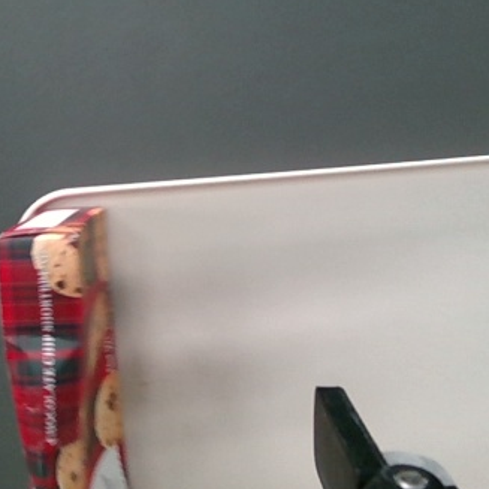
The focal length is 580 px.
Straight-line distance, gripper fingertips to the tray near (359, 332) in m? Reply in plain English.
=> I'd put it at 0.201 m.
Quick one: depth of the box near (60, 377) in m? Reply in plain English.
=> Maybe 0.206 m.
Does the extended centerline of the gripper come within 0.015 m of the box near (60, 377)? Yes or no?
=> no
